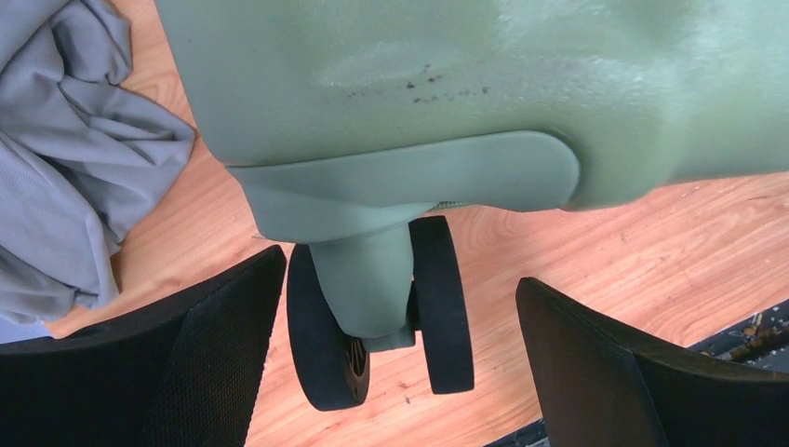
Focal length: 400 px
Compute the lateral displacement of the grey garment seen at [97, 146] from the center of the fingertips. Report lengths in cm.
left 19
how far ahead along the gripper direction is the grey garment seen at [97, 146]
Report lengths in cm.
11
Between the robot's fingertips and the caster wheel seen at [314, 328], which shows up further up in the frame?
the robot's fingertips
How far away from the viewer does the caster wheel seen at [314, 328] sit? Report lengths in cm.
12
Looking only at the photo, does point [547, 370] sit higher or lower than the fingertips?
lower
